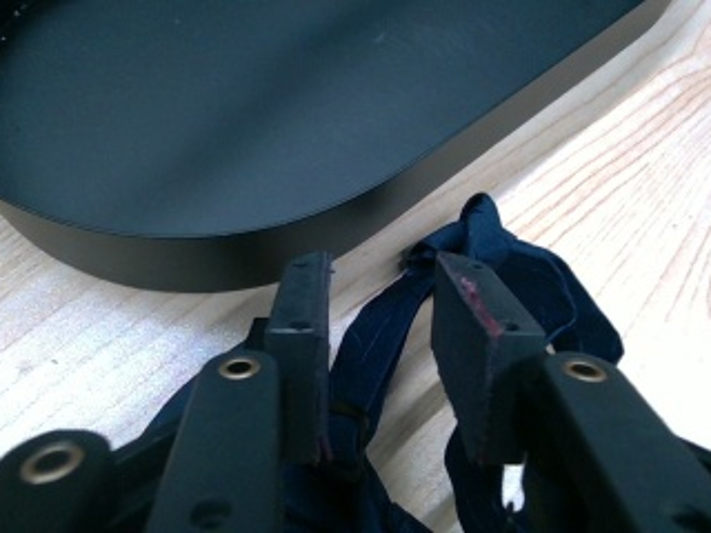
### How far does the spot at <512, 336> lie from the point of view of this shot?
0.071 m.

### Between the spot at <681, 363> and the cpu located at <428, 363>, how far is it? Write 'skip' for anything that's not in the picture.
skip

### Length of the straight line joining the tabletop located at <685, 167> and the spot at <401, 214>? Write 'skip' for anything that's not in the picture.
0.101 m.

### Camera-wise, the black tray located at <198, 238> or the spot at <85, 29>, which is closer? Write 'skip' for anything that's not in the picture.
The black tray located at <198, 238>.

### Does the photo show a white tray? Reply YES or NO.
NO.

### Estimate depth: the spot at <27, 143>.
0.140 m.

